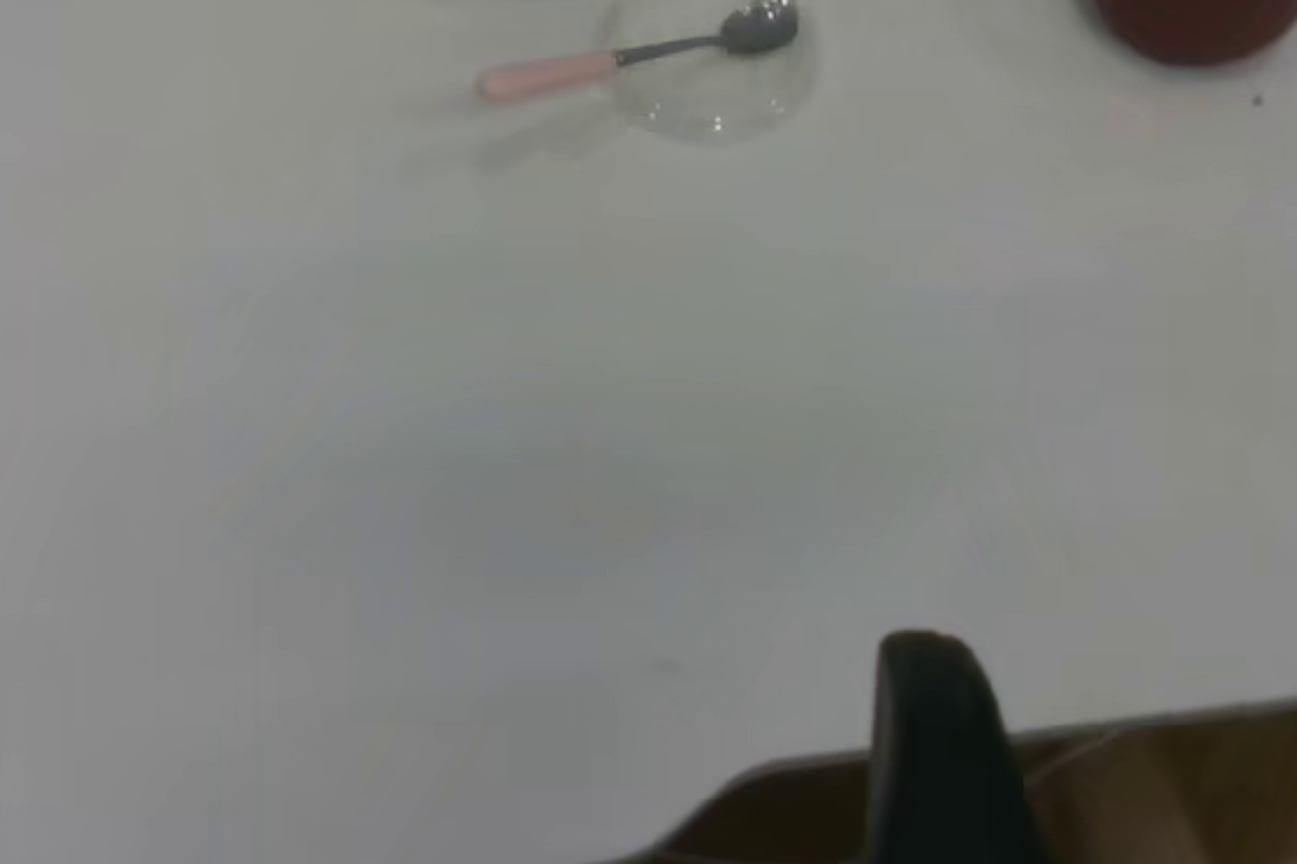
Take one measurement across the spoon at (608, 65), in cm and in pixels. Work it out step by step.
Actual span ≈ 13.1 cm
Edge pixels: (487, 97), (798, 17)
Span in pixels = √((798 - 487)² + (97 - 17)²) = 321 px
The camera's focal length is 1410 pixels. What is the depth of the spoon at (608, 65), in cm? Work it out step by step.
Distance from the camera = focal length × actual span / span in pixels = 1410 × 13.1 / 321 = 57.5 cm
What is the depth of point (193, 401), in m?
0.50
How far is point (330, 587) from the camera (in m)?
0.47
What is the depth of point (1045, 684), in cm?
47.1
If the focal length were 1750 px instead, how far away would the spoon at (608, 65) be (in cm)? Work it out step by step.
Distance from the camera = focal length × actual span / span in pixels = 1750 × 13.1 / 321 = 71.4 cm
